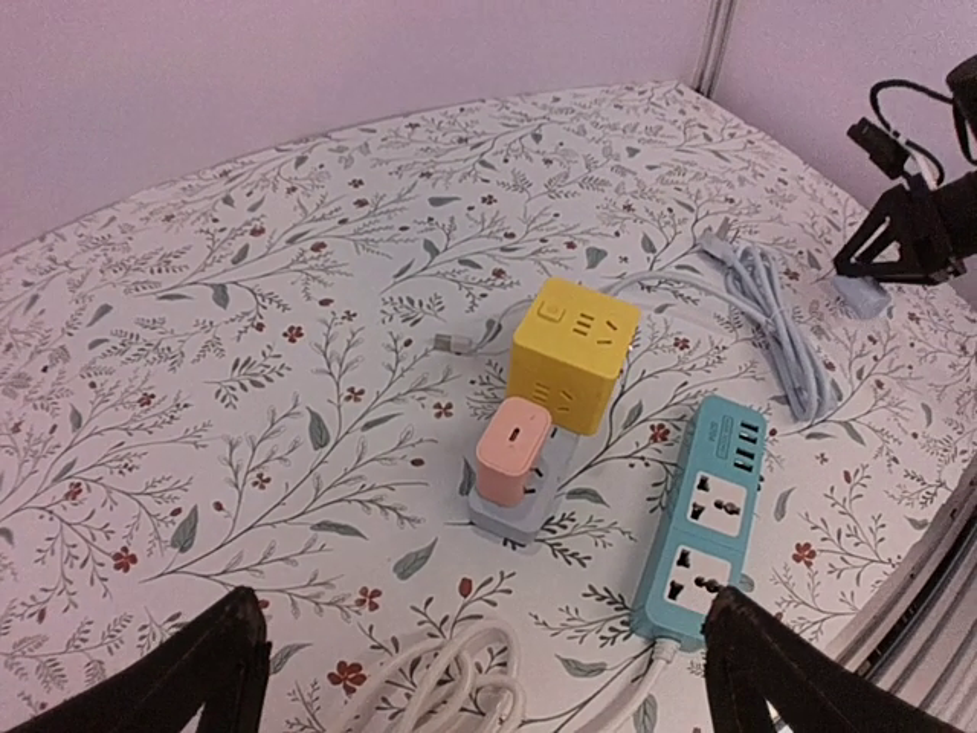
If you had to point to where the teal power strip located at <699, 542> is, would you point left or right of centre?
Right.
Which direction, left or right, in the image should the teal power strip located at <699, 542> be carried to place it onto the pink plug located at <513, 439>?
Left.
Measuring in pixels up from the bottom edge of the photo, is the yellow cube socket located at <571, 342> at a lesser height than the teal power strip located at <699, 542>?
No.
